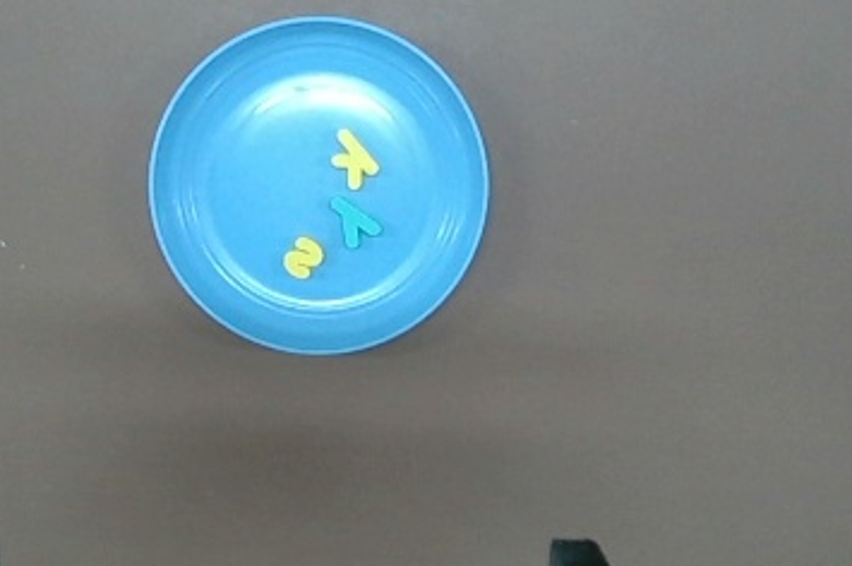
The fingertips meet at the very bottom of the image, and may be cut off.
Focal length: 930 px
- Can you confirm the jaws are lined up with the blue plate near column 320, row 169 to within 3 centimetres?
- no
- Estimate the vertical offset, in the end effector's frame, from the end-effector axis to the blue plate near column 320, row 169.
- 0.052 metres up
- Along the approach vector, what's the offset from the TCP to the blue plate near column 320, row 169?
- 0.399 metres
